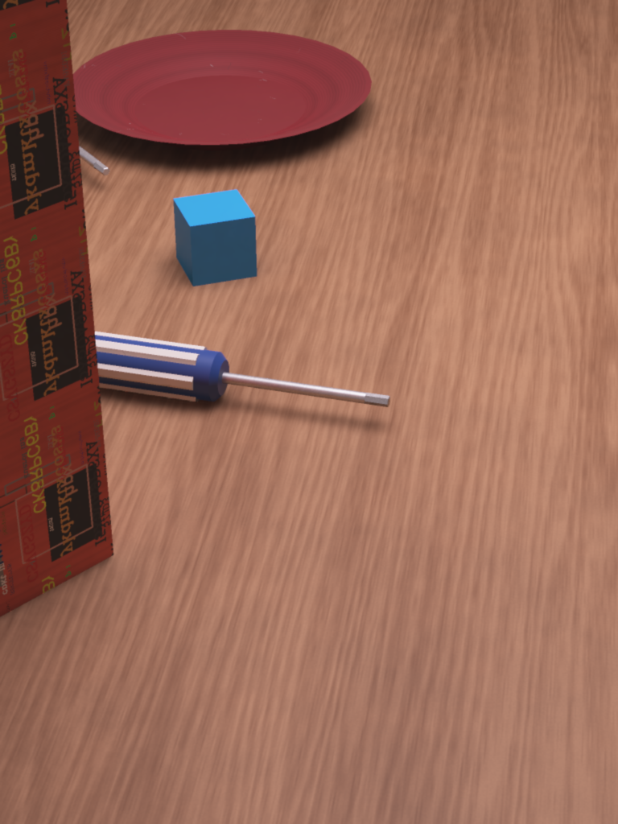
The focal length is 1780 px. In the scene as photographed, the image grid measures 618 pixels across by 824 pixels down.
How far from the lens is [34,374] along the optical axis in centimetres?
60.2

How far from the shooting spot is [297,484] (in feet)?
2.31

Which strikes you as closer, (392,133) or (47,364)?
(47,364)

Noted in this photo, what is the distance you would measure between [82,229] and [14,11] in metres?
0.08

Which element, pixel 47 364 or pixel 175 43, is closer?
pixel 47 364

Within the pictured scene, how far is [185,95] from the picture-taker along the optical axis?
1.04 meters

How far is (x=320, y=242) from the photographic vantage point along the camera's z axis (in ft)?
2.90

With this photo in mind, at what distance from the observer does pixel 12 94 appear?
21.67 inches

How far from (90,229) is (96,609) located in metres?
0.31

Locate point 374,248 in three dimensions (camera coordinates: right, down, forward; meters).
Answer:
(0.032, -0.081, 0.879)

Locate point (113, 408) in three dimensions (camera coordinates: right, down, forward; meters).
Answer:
(-0.083, -0.002, 0.755)

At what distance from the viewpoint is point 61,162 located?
57.5 cm

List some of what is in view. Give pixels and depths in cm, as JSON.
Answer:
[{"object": "plate", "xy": [220, 88], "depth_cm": 104.8}, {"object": "screwdriver", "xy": [191, 372], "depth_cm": 74.5}]

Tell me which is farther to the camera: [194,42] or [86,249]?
[194,42]

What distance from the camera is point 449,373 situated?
77.7cm

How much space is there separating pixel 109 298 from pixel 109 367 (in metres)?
0.09

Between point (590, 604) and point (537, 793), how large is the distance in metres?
0.10

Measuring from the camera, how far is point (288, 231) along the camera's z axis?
2.940 feet
